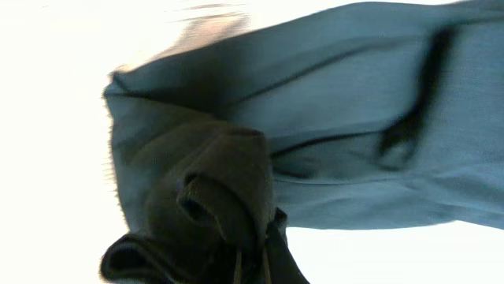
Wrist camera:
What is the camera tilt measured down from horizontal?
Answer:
69°
